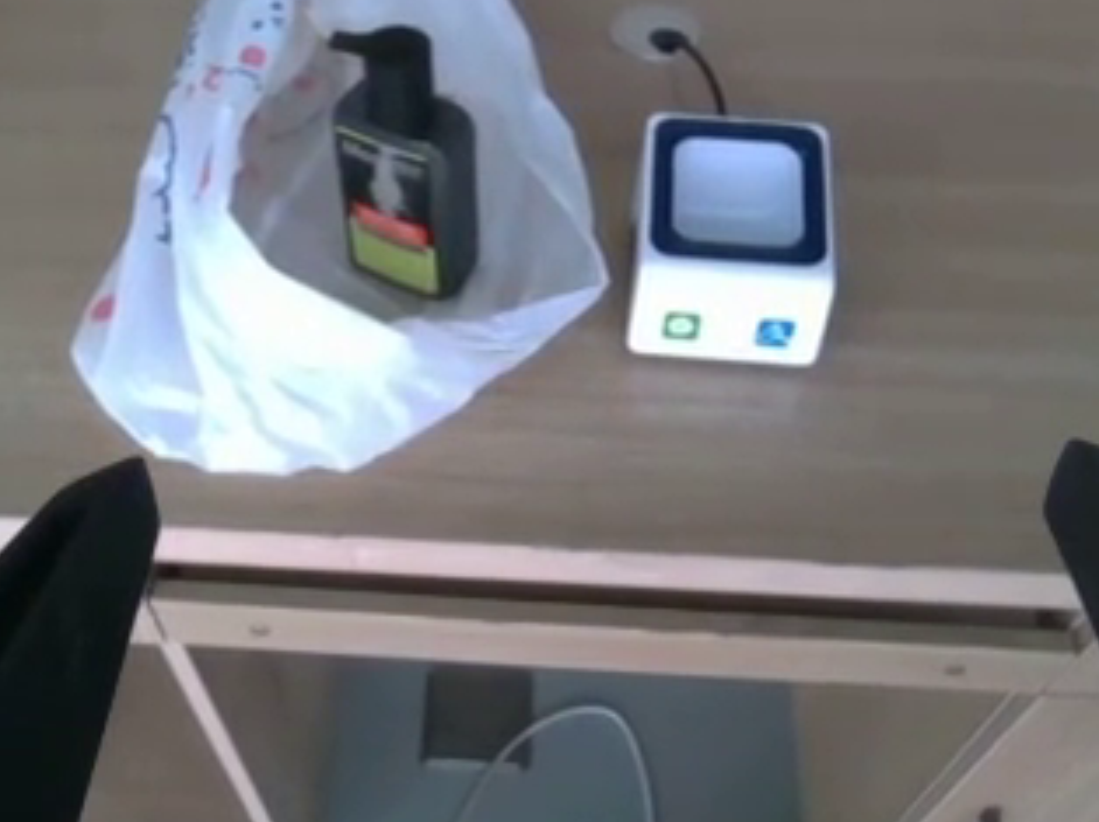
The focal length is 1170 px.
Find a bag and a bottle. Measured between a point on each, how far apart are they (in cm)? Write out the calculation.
Bag: at (267, 365), depth ≈ 47.4 cm
Bottle: at (400, 127), depth ≈ 52.5 cm
Gap in the image plane ≈ 12.6 cm
Depth gap = 52.5 - 47.4 = 5.1 cm
Total distance = sqrt(gap in the image plane^2 + depth gap^2) = sqrt(12.6^2 + 5.1^2) = 13.6 cm
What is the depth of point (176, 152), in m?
0.51
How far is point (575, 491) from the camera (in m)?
0.54
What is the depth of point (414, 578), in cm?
61.1
